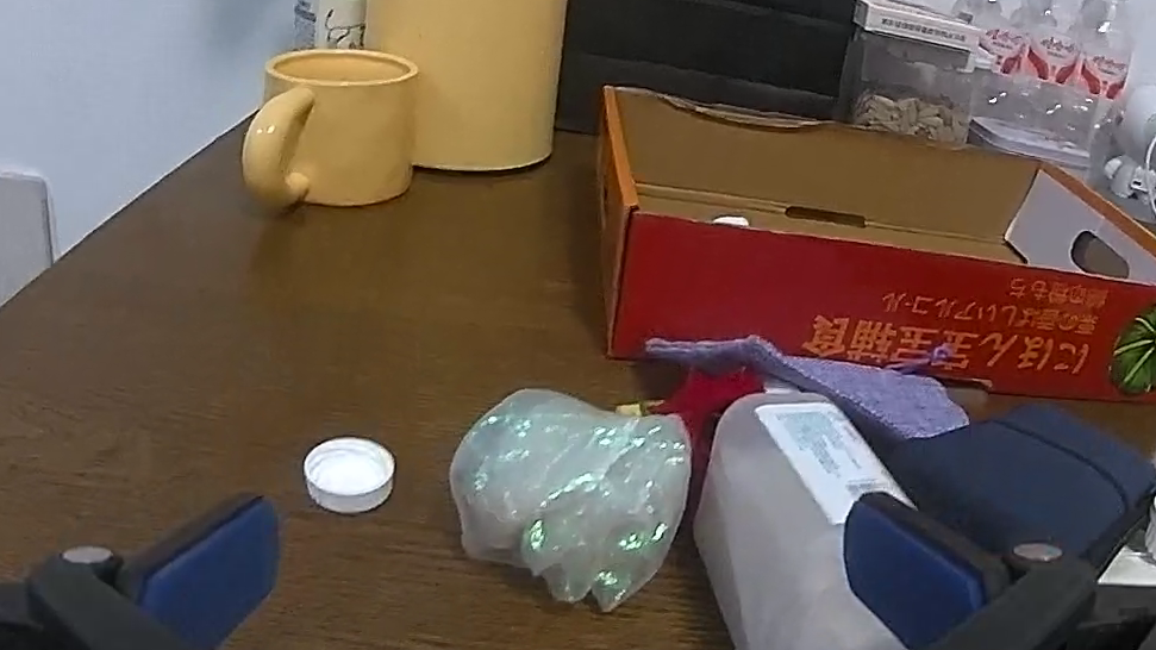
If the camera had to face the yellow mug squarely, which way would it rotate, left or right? Left.
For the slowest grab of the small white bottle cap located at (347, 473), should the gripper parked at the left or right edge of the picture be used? Right.
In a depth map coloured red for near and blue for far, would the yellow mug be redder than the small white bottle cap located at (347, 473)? No.
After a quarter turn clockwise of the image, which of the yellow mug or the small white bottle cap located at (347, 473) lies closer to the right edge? The yellow mug.
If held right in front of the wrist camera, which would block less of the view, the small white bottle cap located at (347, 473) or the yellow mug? The small white bottle cap.
